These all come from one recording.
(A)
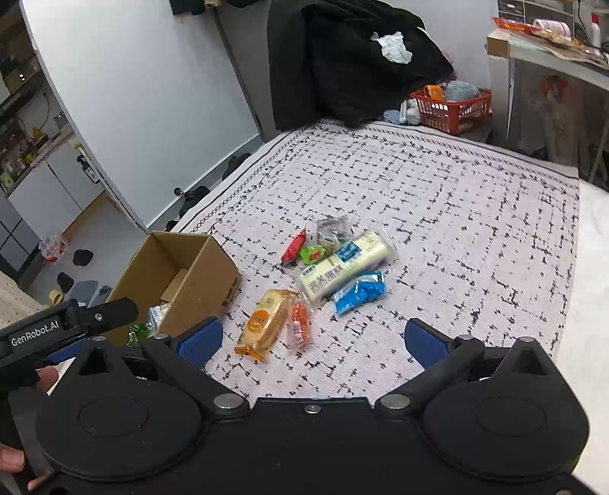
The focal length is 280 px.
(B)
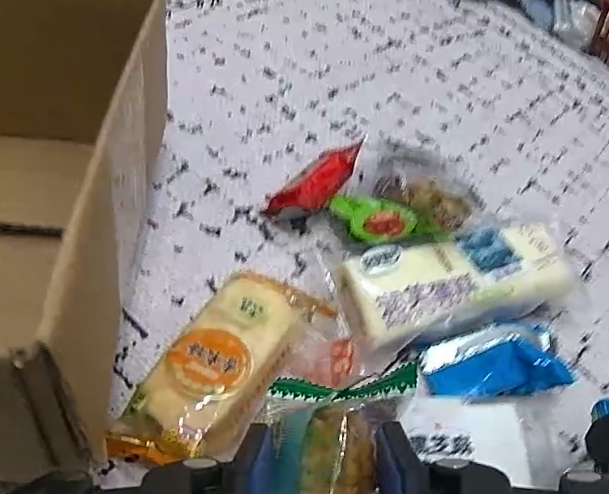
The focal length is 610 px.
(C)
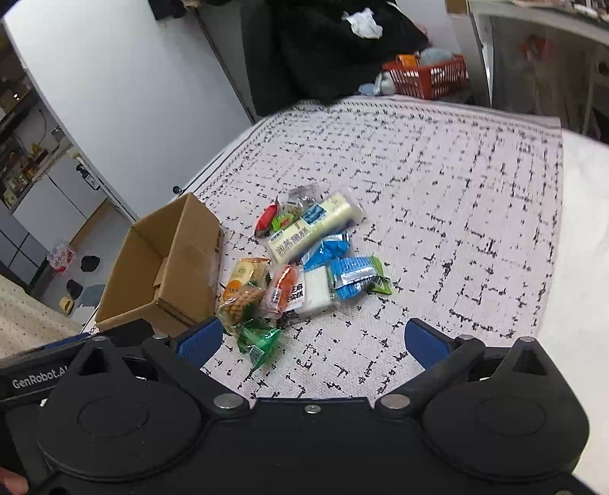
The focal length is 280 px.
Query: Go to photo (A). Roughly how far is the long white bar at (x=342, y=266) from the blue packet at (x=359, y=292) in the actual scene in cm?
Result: Straight line: 3.7 cm.
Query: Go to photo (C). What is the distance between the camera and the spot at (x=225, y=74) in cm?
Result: 133.9 cm or so.
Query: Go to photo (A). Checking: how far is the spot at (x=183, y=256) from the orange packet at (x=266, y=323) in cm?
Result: Looks like 19.4 cm.
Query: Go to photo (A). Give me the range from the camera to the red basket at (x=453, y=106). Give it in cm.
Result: The depth is 45.0 cm.
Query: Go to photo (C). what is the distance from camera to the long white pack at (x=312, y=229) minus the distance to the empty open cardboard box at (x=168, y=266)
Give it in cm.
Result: The long white pack at (x=312, y=229) is 4.5 cm farther back.
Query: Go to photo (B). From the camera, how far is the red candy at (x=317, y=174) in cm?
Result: About 28.6 cm.
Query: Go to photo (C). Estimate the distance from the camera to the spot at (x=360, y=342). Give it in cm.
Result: Depth: 24.8 cm.
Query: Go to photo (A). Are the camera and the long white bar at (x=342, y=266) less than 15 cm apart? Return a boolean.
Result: False
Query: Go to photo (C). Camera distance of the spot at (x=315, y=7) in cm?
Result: I'd say 47.7 cm.
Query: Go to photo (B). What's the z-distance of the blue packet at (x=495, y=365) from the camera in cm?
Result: Around 23.4 cm.
